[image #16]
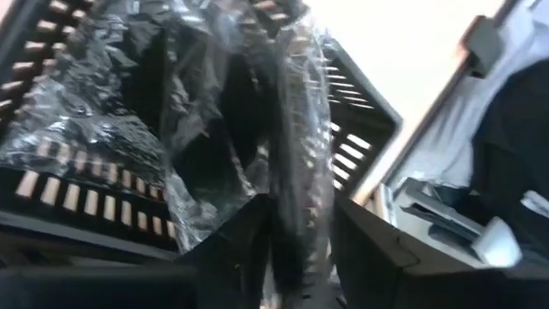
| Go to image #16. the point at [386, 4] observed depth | 0.188 m |
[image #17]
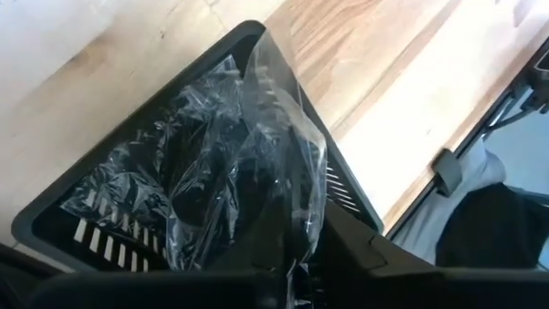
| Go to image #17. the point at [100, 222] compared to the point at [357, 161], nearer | The point at [100, 222] |
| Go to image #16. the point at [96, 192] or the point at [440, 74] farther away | The point at [440, 74] |
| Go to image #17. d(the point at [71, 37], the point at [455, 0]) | 0.275 m |
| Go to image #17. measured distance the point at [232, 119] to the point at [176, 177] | 0.036 m |
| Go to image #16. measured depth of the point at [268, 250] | 0.093 m |
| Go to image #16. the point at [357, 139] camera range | 0.169 m |
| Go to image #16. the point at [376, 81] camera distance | 0.212 m |
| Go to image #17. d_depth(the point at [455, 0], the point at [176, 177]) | 0.108 m |
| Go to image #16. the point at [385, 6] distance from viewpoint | 0.189 m |
